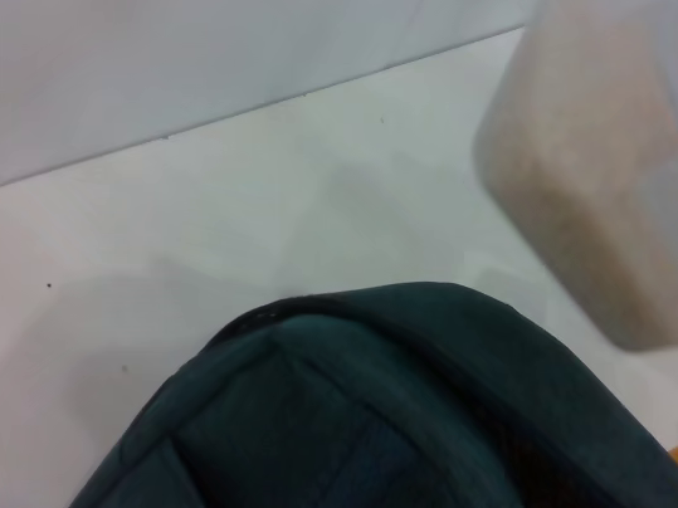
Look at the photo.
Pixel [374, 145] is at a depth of 57.5 cm.
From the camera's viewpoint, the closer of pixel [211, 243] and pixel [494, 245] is pixel [211, 243].
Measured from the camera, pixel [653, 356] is 54.4 cm away.
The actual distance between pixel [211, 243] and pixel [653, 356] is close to 31.9 cm.
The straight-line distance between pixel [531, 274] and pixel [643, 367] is 9.7 cm.
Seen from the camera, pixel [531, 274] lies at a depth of 54.9 cm.
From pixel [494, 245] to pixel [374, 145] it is 11.7 cm.
